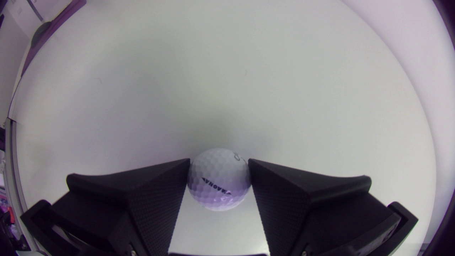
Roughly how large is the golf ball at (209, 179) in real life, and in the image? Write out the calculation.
Real span ~ 4.8 cm
Edges: (187, 179), (250, 179)
Span in the image = 250 - 187 = 63 px
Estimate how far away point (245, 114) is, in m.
0.14
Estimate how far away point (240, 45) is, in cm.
16.9
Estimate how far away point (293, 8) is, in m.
0.20
